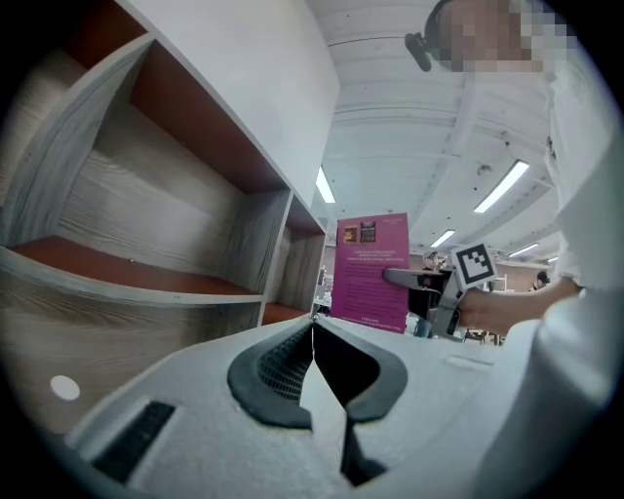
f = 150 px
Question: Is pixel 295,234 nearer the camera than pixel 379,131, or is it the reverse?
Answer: Pixel 295,234

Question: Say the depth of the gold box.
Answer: No gold box visible

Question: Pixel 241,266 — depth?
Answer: 273 millimeters

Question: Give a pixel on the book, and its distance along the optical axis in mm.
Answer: 370,268, 287 millimeters

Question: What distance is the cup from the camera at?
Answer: No cup visible

